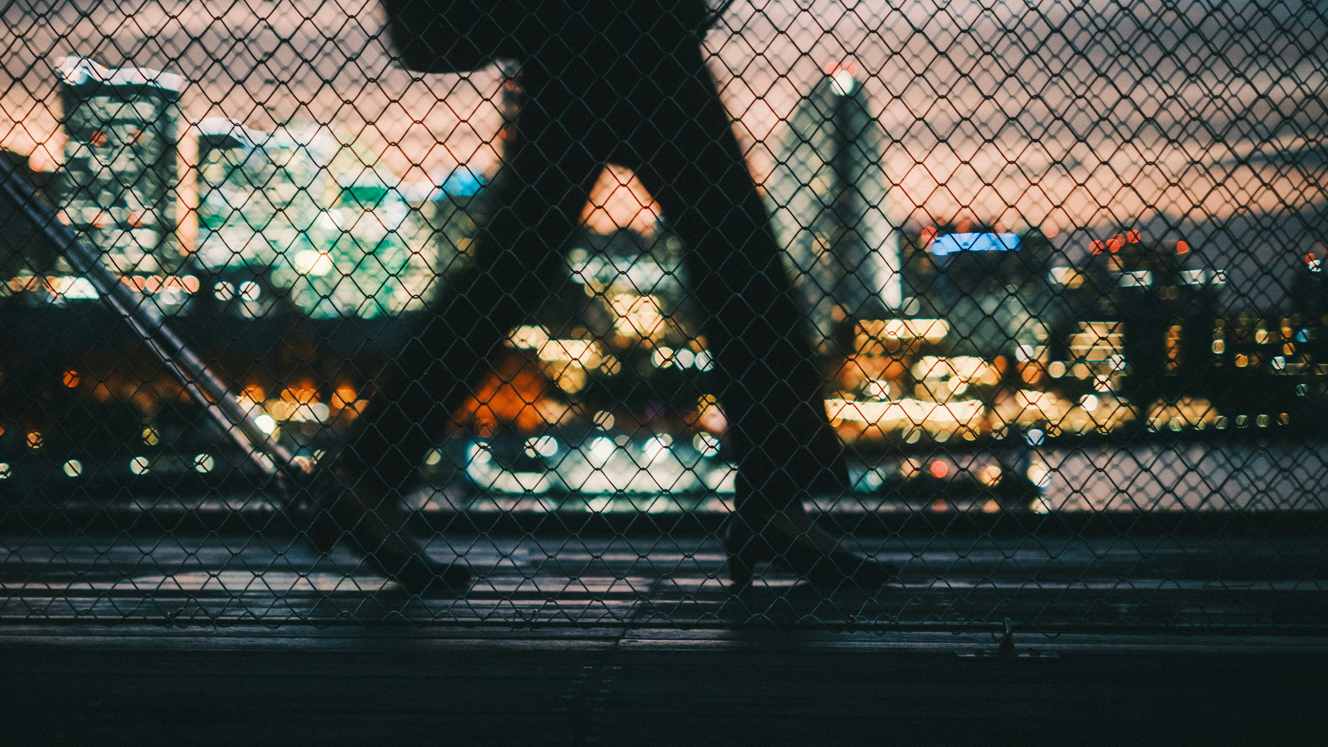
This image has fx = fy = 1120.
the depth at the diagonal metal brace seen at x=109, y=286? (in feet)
5.6ft
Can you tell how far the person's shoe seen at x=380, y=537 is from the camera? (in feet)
5.9ft
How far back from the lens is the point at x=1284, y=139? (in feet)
5.6ft
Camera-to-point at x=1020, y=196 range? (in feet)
5.6ft
